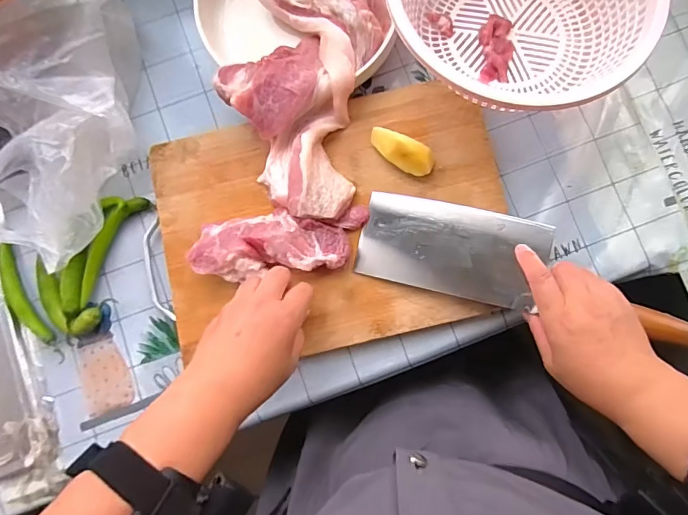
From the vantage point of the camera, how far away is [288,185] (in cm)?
44.3

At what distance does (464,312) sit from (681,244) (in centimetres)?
22.7

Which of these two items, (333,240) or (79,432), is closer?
(333,240)

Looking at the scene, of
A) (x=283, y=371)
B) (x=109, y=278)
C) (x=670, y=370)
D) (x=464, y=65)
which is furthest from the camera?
(x=109, y=278)

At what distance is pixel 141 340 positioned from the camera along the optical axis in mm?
518

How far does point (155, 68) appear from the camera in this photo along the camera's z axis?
1.694 feet

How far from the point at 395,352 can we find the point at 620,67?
13.11 inches

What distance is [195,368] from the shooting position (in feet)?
1.240

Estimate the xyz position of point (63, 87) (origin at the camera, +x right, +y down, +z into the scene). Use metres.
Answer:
(-0.247, -0.155, 0.452)

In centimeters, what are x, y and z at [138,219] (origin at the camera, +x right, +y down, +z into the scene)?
(-20.5, -4.2, 51.8)

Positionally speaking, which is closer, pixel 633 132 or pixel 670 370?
pixel 670 370

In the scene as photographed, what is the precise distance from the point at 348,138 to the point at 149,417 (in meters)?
0.282

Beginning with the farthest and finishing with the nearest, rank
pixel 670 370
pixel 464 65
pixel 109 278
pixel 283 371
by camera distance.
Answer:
pixel 109 278 → pixel 464 65 → pixel 283 371 → pixel 670 370

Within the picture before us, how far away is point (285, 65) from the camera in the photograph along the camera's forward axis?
0.424m

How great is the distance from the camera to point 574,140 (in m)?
0.434

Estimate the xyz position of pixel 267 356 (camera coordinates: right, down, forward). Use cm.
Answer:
(-5.5, 7.4, 38.1)

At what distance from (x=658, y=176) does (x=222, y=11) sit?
47.5cm

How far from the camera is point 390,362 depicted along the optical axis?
470mm

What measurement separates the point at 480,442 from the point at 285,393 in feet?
0.696

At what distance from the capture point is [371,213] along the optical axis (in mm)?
454

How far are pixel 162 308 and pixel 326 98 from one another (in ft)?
0.872

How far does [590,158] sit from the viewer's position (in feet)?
1.411

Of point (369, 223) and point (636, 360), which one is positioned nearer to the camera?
point (636, 360)
